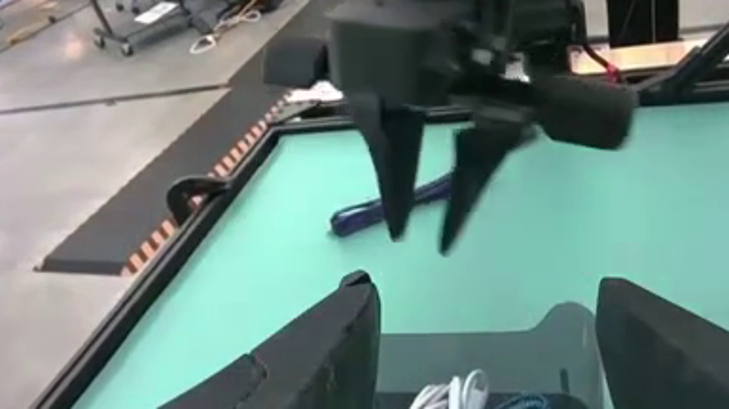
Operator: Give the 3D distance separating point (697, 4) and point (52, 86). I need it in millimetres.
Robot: That's roughly 4701 mm.
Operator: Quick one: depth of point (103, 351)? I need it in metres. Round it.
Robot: Close to 0.59 m.
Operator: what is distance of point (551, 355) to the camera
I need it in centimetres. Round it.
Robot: 40 cm.
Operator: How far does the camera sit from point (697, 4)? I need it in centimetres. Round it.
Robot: 103 cm.
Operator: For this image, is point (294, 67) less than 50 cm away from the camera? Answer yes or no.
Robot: yes
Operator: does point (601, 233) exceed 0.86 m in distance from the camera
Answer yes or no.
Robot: no
